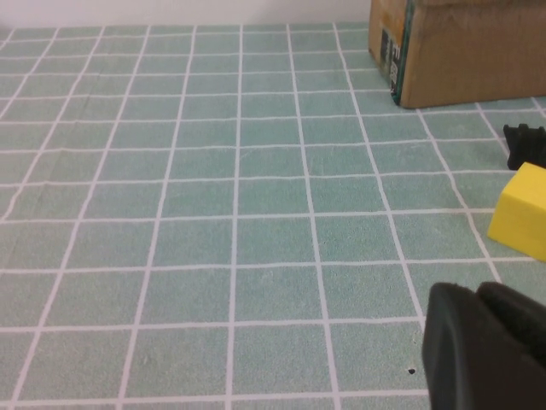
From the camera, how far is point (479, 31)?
about 14.8 inches
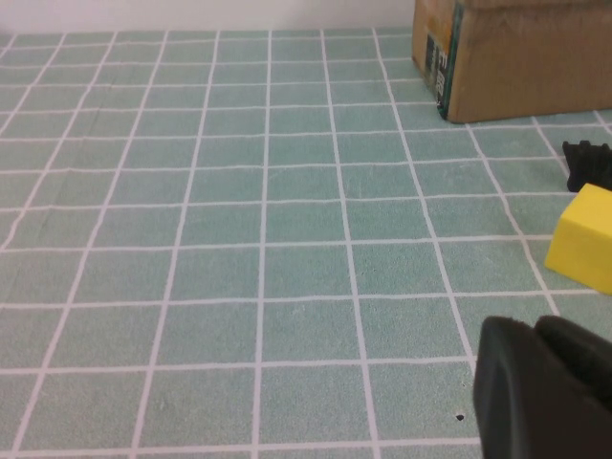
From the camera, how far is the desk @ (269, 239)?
about 12.9 inches
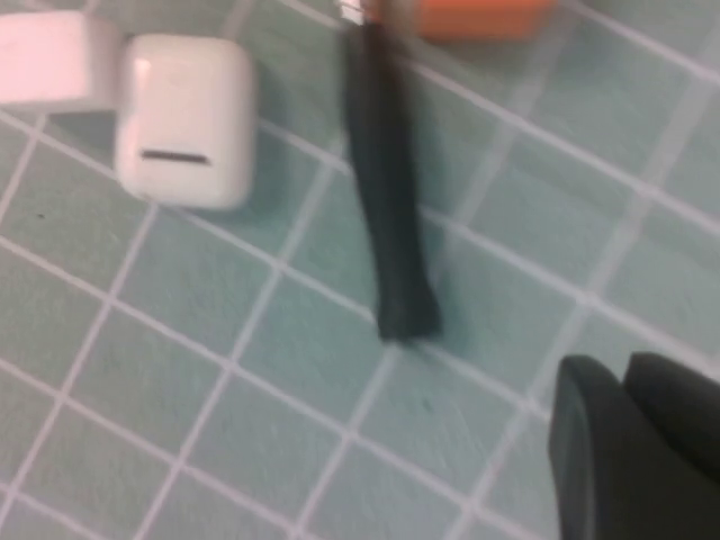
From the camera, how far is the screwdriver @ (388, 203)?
about 9.1 inches
